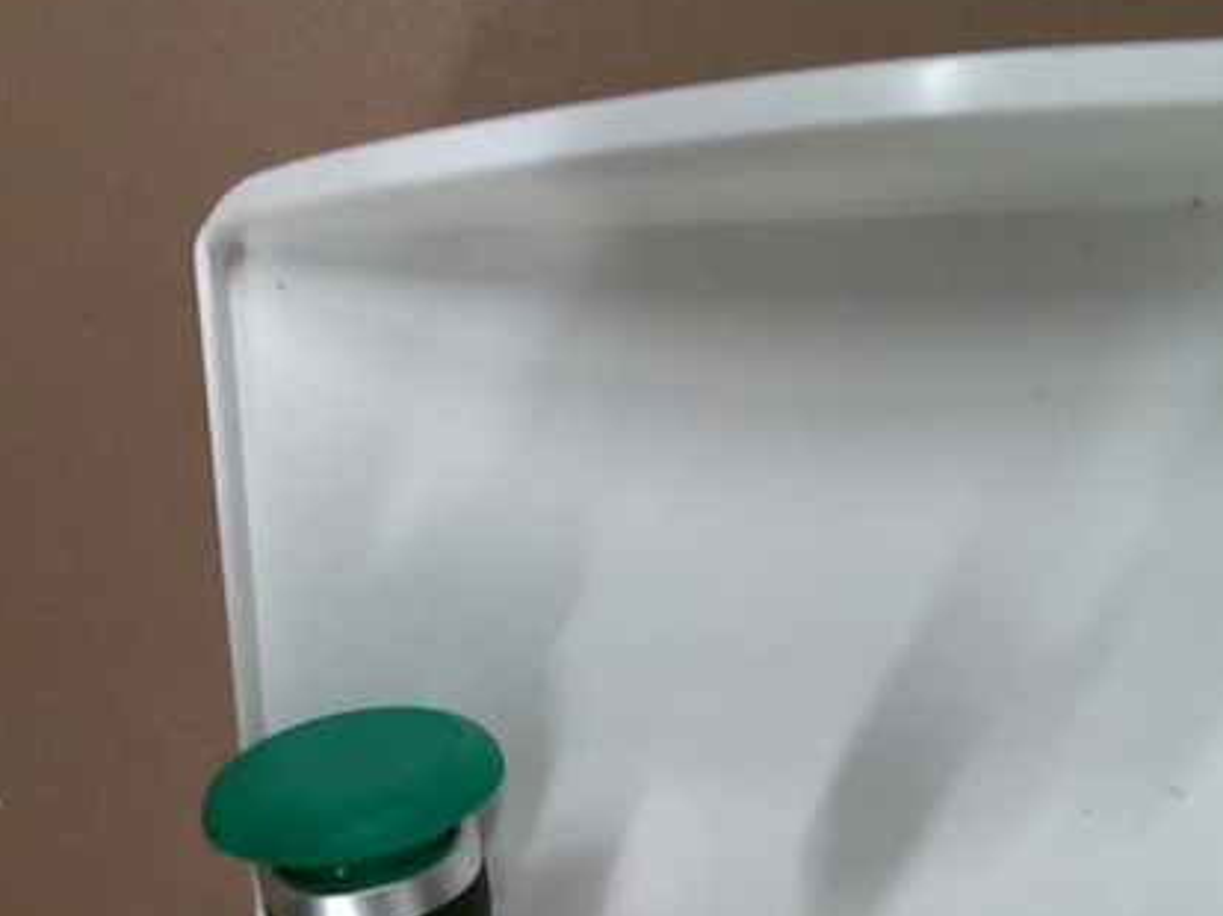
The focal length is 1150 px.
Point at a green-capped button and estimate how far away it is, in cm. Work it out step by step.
Position in the image: (353, 799)
Edges: (211, 839), (501, 759)
Size in pixels = sqrt((501 - 211)^2 + (839 - 759)^2) = 301 px
Physical size: about 3.8 cm
Depth = focal length * physical size / size in pixels = 1150 * 3.8 / 301 = 14.5 cm
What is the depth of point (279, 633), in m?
0.177
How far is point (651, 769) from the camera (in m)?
0.198
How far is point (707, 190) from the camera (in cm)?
13.0
